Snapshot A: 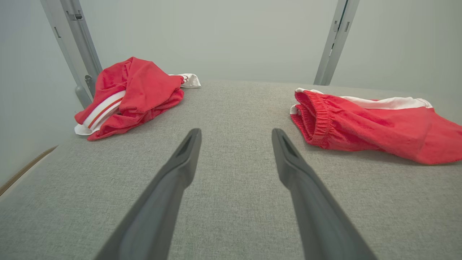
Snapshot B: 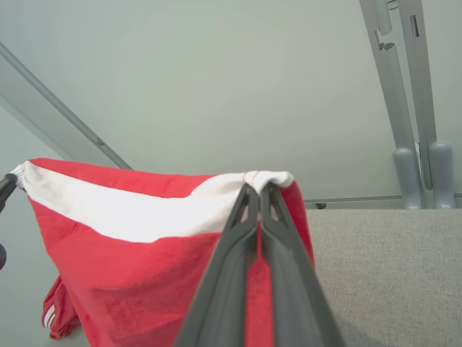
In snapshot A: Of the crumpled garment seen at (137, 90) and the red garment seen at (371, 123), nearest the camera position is the red garment.
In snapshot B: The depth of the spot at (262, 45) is 508 mm.
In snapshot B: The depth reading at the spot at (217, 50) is 559 mm.
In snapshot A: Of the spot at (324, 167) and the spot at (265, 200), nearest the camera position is the spot at (265, 200).
